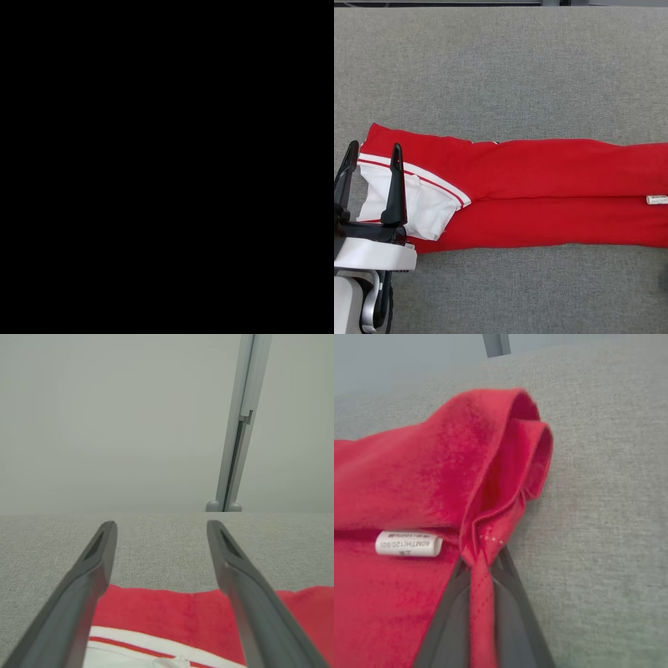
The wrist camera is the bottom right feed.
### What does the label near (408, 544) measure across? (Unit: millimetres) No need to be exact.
11 millimeters.

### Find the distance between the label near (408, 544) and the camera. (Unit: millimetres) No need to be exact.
96 millimeters.

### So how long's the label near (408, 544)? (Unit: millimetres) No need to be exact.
29 millimeters.

